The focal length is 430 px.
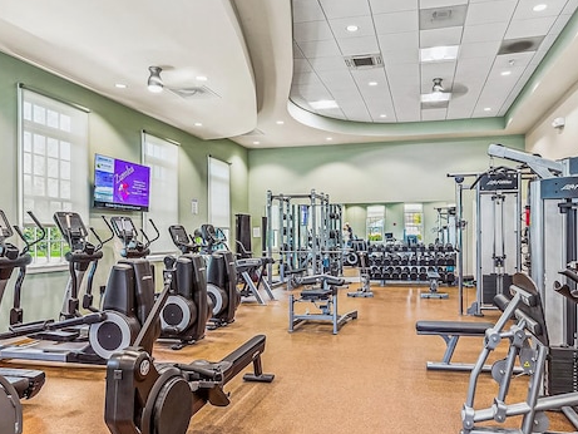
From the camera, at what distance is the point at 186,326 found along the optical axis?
446 centimetres

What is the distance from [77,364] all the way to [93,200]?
2.93m

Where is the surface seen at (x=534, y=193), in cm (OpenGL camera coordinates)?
(173, 16, -292)

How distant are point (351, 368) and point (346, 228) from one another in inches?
286

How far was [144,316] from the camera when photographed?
383 centimetres

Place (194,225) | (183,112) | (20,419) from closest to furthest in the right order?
(20,419), (183,112), (194,225)

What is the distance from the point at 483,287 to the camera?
6023 millimetres

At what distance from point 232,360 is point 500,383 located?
1607 mm

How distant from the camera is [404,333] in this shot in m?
4.86

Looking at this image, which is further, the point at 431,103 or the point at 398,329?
the point at 431,103

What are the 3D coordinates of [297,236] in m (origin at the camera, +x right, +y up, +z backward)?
(0.21, -0.43, -9.49)

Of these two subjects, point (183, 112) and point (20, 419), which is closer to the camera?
point (20, 419)

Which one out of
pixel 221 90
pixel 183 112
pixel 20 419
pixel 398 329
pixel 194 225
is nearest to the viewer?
pixel 20 419

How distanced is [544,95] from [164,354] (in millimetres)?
6746

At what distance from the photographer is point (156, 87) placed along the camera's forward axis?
5496 millimetres

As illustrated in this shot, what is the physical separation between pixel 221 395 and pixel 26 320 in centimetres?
404

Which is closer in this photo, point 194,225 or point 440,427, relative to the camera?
point 440,427

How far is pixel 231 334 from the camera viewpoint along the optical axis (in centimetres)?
503

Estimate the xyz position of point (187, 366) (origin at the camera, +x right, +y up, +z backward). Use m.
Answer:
(-0.53, -0.79, -2.33)

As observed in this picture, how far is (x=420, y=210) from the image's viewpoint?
1020cm

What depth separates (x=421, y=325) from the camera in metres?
3.43

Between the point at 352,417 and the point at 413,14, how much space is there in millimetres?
4278

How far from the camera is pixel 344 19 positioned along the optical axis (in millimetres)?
5025
